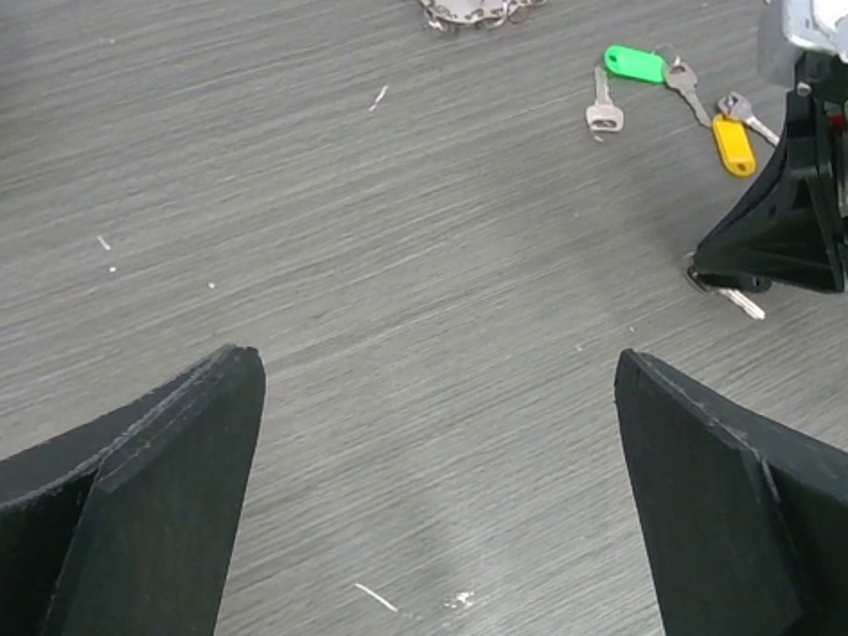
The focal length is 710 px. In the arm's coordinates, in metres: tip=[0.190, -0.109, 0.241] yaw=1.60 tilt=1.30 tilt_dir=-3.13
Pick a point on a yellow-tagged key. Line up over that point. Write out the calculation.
Yellow-tagged key: pixel (733, 146)
Where the gripper would land: (403, 494)
Gap right in the picture ~ 0.211 m
Gap up in the picture ~ 0.220 m
Picture right, in the arm's axes = (cos(yaw), sin(yaw)) = (cos(1.60), sin(1.60)) = (-0.029, 1.000)
Picture up, in the arm's axes = (-sin(yaw), cos(yaw)) = (-1.000, -0.029)
Move = gap right * picture right + gap up * picture up = 0.211 * (-0.029, 1.000) + 0.220 * (-1.000, -0.029) = (-0.226, 0.205) m
Goal = tip + move = (0.190, -0.109) + (-0.226, 0.205) = (-0.036, 0.096) m
Length of the move = sqrt((-0.226)**2 + 0.205**2) = 0.305 m
Lined up before moving (within 0.02 m)? 0.305 >= 0.02, so no
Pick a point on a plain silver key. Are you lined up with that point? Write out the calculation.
Plain silver key: pixel (678, 74)
Where the gripper would land: (403, 494)
Gap right in the picture ~ 0.180 m
Gap up in the picture ~ 0.277 m
Picture right, in the arm's axes = (cos(yaw), sin(yaw)) = (cos(1.60), sin(1.60)) = (-0.029, 1.000)
Picture up, in the arm's axes = (-sin(yaw), cos(yaw)) = (-1.000, -0.029)
Move = gap right * picture right + gap up * picture up = 0.180 * (-0.029, 1.000) + 0.277 * (-1.000, -0.029) = (-0.282, 0.172) m
Goal = tip + move = (0.190, -0.109) + (-0.282, 0.172) = (-0.092, 0.063) m
Length of the move = sqrt((-0.282)**2 + 0.172**2) = 0.330 m
Lined up (within 0.02 m)? 0.330 >= 0.02, so no
